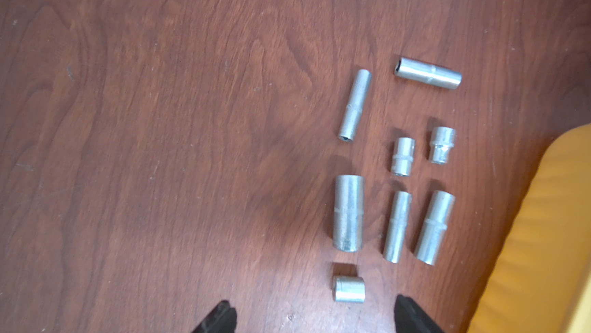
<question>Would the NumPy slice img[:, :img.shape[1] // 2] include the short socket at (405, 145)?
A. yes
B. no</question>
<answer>B. no</answer>
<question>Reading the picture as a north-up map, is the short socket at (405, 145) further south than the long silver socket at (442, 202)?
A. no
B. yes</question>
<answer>A. no</answer>
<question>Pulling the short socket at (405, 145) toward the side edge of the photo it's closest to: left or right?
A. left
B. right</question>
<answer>B. right</answer>
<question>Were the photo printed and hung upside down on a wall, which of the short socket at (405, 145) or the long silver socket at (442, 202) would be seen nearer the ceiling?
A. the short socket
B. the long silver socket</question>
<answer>B. the long silver socket</answer>
